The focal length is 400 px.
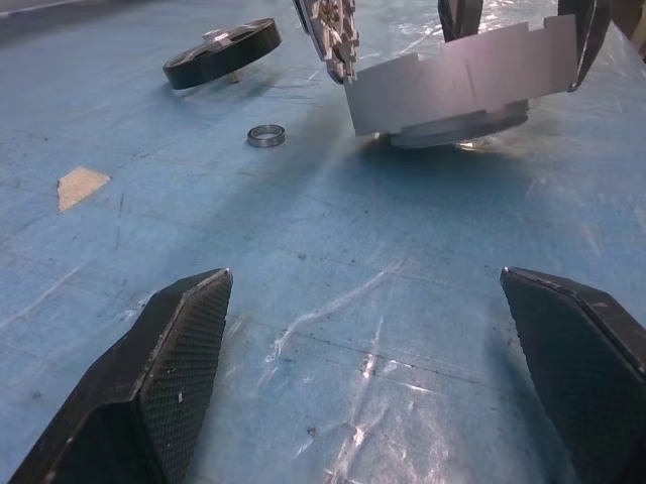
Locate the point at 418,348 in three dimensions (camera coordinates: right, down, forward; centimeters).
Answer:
(2.7, 2.9, 11.1)

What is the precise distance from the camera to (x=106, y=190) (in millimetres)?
175

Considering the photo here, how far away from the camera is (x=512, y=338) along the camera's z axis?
11.1 cm

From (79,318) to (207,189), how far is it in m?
0.074

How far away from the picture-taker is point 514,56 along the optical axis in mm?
129

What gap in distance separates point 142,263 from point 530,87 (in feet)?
0.478

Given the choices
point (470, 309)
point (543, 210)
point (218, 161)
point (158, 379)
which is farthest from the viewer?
point (218, 161)

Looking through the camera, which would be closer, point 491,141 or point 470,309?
point 470,309

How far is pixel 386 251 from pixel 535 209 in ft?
0.221

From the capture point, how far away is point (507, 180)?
17.4cm

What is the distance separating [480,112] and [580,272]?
0.064 m

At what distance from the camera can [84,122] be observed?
234mm

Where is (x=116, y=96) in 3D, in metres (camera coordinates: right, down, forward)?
(-0.139, -0.099, 0.266)

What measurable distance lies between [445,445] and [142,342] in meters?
0.070

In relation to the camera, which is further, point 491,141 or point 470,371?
point 491,141

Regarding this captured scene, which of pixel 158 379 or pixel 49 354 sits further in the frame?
pixel 49 354

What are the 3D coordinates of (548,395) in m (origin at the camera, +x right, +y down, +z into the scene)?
(0.047, 0.032, 0.082)

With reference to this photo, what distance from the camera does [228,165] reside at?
0.618 ft

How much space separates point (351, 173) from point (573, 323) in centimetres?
12.1

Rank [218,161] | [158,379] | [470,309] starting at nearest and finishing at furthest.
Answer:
[158,379] → [470,309] → [218,161]

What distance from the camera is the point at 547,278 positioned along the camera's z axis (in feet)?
0.286

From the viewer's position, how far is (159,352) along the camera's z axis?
6.7cm

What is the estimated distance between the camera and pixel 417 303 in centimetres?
12.3
